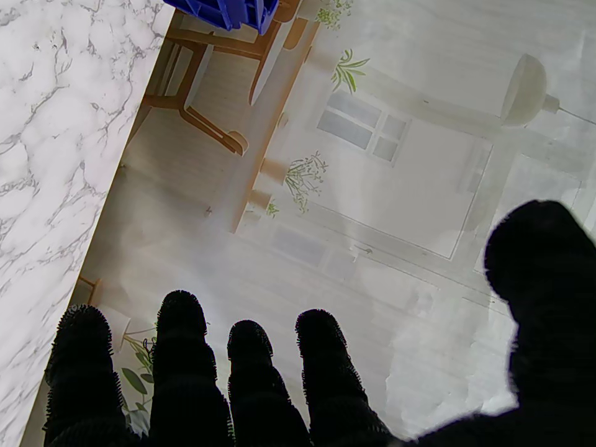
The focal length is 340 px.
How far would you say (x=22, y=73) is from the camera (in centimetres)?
23.9

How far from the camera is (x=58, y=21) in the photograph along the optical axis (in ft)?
0.82

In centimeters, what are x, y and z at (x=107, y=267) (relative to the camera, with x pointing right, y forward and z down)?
(-33.0, 55.8, 7.7)

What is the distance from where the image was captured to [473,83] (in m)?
0.64

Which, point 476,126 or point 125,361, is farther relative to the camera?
point 476,126

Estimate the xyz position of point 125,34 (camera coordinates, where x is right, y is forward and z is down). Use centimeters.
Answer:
(-18.5, 35.1, -20.4)

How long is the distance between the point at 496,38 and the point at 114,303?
0.83 metres

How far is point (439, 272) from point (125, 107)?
54.5 cm

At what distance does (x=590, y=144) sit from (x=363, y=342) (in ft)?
1.72

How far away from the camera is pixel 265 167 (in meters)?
0.61

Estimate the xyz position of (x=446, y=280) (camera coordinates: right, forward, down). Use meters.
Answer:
(0.249, 0.597, 0.097)

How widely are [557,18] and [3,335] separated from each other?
99.8 cm

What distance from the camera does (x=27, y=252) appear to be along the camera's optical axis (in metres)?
0.34

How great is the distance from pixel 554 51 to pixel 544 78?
56 millimetres

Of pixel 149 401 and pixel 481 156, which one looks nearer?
pixel 149 401

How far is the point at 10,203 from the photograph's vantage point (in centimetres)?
28.2

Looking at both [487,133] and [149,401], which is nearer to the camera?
[149,401]

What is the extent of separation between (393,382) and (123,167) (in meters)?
0.61

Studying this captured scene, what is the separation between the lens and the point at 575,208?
0.62 m

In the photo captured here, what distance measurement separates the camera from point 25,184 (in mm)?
292

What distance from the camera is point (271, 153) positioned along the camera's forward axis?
607 mm
